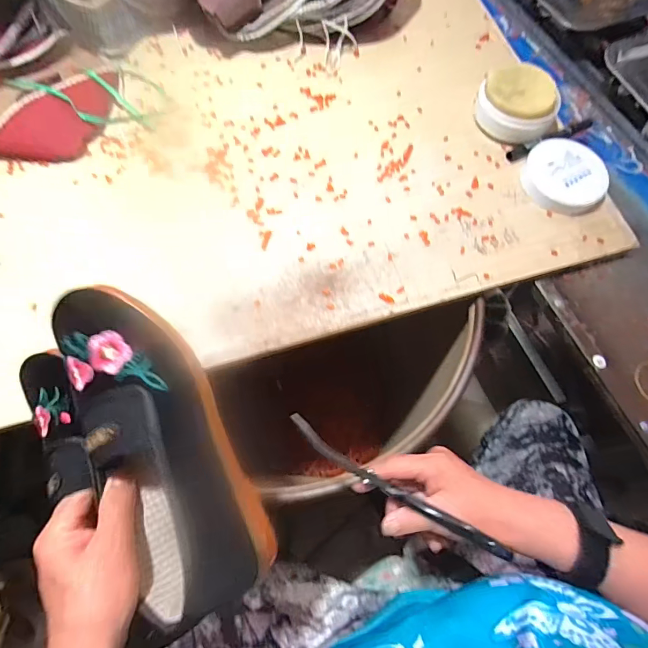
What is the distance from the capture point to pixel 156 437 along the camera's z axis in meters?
0.252

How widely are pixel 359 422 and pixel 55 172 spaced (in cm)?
73.4

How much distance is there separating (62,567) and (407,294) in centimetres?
38.8

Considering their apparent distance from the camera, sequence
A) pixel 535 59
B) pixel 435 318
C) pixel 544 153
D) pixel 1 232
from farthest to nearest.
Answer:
pixel 435 318 > pixel 535 59 > pixel 544 153 > pixel 1 232

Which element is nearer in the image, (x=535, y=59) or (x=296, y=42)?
(x=296, y=42)

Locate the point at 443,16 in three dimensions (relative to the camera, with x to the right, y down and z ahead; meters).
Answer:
(0.191, -0.490, 0.665)

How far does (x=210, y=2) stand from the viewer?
0.533m

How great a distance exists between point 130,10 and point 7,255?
0.374 meters

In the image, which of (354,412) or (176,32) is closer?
(176,32)

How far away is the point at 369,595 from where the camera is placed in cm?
43.9

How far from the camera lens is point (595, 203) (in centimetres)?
52.4

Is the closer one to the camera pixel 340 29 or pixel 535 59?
pixel 340 29

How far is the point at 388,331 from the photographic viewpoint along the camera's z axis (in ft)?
3.075

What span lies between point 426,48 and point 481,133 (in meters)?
0.179

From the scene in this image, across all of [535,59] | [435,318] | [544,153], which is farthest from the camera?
[435,318]

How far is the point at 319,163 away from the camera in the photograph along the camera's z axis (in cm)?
54.1

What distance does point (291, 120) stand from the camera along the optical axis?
0.565m

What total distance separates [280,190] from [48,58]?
37.1 cm

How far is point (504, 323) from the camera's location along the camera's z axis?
3.386ft

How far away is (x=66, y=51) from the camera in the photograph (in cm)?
57.0

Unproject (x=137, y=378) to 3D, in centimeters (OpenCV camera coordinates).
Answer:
(-12.0, 3.5, 26.7)

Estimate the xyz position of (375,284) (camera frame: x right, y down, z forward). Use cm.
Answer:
(6.0, -4.6, 48.4)

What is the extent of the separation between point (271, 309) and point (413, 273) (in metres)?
0.172
